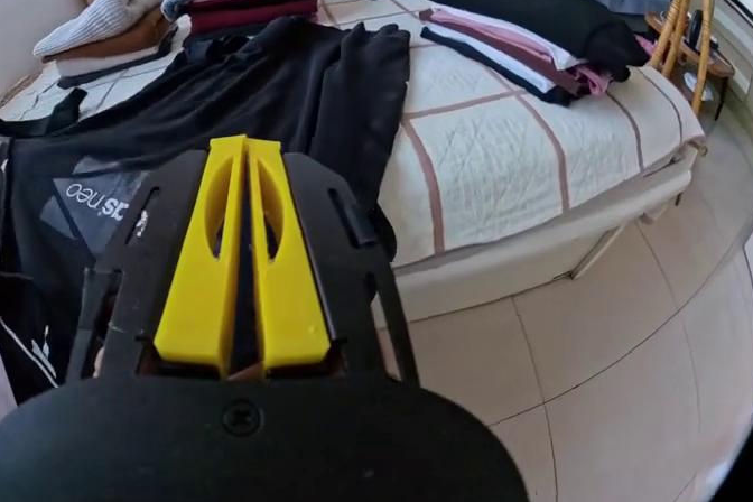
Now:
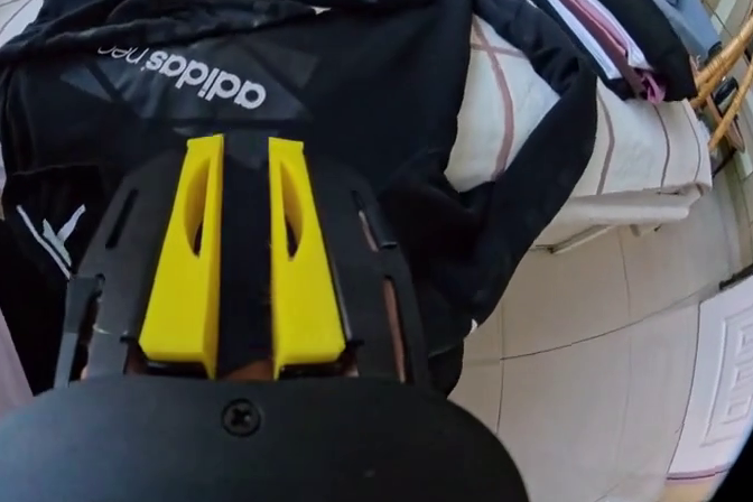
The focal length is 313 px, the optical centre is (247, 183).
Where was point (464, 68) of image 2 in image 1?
[373, 145]
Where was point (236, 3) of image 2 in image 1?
[179, 137]
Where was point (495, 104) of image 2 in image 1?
[413, 167]
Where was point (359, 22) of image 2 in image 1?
[275, 131]
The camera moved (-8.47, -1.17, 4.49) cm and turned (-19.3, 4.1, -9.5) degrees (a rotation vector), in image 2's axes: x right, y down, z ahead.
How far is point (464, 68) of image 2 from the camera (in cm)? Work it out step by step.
Same point in image 1: (373, 145)
Lens distortion: too large to triangulate
Depth: about 24.6 cm
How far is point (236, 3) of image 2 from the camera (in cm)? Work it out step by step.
Same point in image 1: (179, 137)
Lens distortion: too large to triangulate
Depth: about 31.3 cm
